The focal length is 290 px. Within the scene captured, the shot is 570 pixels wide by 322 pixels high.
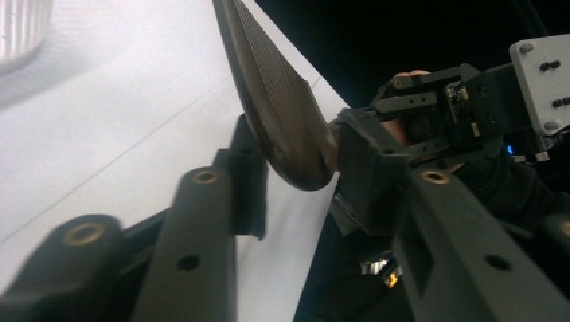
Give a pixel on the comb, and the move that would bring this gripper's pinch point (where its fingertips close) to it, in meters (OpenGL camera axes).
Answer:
(289,126), offset (-0.003, 0.007, 0.006)

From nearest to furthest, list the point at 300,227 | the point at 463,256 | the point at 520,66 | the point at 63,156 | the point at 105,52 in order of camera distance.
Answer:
the point at 463,256 < the point at 520,66 < the point at 63,156 < the point at 105,52 < the point at 300,227

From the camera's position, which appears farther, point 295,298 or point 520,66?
point 295,298

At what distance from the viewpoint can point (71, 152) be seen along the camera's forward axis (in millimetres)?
202

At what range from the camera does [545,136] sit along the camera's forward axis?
0.556 feet

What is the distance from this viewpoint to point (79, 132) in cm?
21.1

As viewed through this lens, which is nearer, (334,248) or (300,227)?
(300,227)

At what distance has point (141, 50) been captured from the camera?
0.923ft

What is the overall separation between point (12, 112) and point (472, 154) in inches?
12.43

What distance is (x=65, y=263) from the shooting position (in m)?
0.06

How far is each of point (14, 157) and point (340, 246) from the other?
1.032ft

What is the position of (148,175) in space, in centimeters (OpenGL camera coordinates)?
(-10.9, -1.1, -23.2)

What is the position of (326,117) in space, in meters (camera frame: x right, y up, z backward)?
(0.065, 0.070, -0.467)

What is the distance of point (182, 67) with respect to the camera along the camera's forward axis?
0.31m

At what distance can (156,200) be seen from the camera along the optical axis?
8.92 inches

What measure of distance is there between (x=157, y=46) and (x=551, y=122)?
32.6 cm

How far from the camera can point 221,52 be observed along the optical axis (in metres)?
0.36

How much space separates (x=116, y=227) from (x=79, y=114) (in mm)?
198
